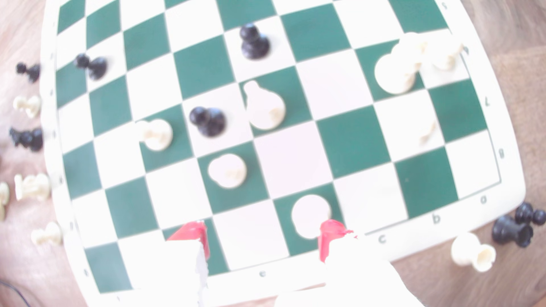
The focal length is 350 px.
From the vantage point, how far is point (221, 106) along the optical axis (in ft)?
0.682

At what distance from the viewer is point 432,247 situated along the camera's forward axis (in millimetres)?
197

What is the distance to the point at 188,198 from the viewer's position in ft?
0.679

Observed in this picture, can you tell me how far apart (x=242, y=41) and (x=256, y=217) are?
10.9 cm

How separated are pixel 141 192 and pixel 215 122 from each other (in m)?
0.069

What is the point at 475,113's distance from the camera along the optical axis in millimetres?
197

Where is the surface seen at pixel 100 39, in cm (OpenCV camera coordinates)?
(-14.2, -9.3, 21.6)

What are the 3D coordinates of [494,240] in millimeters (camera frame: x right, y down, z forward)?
(140, 55, 192)

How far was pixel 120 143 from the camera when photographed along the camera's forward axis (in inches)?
8.32

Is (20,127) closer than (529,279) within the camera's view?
No

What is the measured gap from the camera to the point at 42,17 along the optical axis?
22.4 centimetres

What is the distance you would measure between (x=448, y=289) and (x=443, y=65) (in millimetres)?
145

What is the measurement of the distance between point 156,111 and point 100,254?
11.2 centimetres

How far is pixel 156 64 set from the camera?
212 mm

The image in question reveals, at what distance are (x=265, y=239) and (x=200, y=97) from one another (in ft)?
0.312

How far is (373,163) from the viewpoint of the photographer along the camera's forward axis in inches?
7.89

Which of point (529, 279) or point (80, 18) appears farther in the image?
point (80, 18)

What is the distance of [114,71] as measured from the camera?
8.43 inches

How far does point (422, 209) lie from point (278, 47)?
0.132 m

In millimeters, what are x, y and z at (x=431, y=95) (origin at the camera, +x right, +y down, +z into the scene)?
(90, -41, 199)
